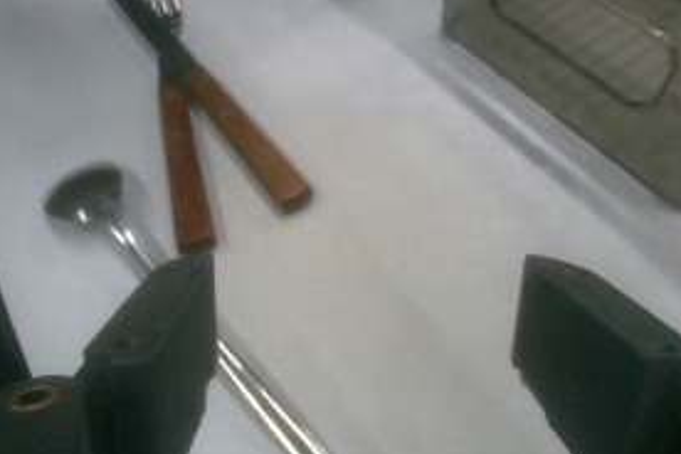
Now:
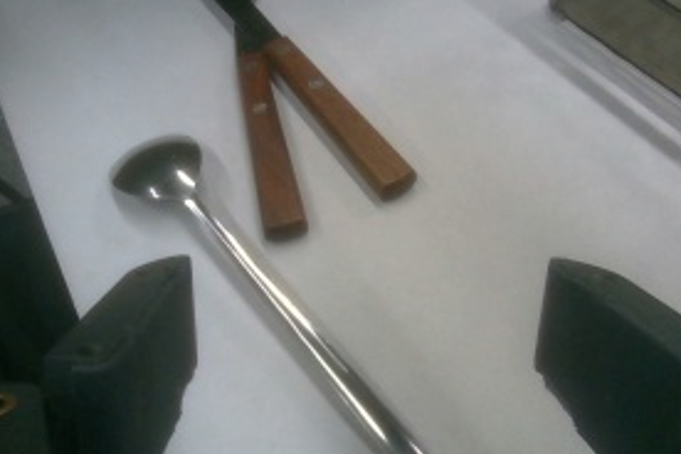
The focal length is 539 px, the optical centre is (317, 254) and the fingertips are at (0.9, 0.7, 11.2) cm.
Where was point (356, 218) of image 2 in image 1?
[260, 231]
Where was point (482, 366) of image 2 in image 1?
[364, 357]
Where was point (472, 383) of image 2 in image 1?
[354, 372]
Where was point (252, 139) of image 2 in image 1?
[171, 163]
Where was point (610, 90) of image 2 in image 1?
[491, 105]
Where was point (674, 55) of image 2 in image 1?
[543, 73]
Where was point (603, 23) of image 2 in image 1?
[487, 44]
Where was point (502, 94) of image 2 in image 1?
[395, 112]
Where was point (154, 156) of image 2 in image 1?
[82, 183]
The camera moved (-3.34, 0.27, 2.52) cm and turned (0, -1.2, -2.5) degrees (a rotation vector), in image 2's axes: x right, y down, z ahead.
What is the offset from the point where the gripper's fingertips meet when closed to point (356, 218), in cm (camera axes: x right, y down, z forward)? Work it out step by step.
Match in image 1: (260, 231)
Lens distortion: small
Without the rotation = (260, 231) rotated by (0, 1.2, 2.5) degrees = (272, 229)
Shift in x = 272 - 356 = -84 px
Pixels from centre = 272 - 317 = -45 px
Depth = (focal length × move right - pixels from centre × move ahead) / shift = (539 × (-3.34) - (-45) × 2.52) / (-84) = (-1800.26 - (-113.4)) / (-84) = -1686.86 / (-84) = 20.1 cm
Right of the camera = (x - centre x) × depth / focal length = (356 - 317) × 20.1 / 539 = 1.5 cm
Down from the camera = (y - centre y) × depth / focal length = (218 - 254) × 20.1 / 539 = -1.3 cm
Offset = (right, down, depth) - fingertips = (1.5, -1.3, 20.1) - (0.9, 0.7, 11.2) = (0.6, -2.0, 8.9) cm
Would closing now pinch that exact spot? no
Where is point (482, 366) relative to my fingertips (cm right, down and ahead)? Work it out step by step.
Match in image 1: (364, 357)
Lens distortion: small
Without the rotation = (364, 357) rotated by (0, 1.2, 2.5) degrees = (371, 359)
Shift in x = 371 - 482 = -111 px
Pixels from centre = 371 - 317 = 54 px
Depth = (focal length × move right - pixels from centre × move ahead) / shift = (539 × (-3.34) - 54 × 2.52) / (-111) = (-1800.26 - 136.08) / (-111) = -1936.34 / (-111) = 17.4 cm
Right of the camera = (x - centre x) × depth / focal length = (482 - 317) × 17.4 / 539 = 5.3 cm
Down from the camera = (y - centre y) × depth / focal length = (366 - 254) × 17.4 / 539 = 3.6 cm
Offset = (right, down, depth) - fingertips = (5.3, 3.6, 17.4) - (0.9, 0.7, 11.2) = (4.4, 2.9, 6.2) cm
Would closing now pinch that exact spot? no
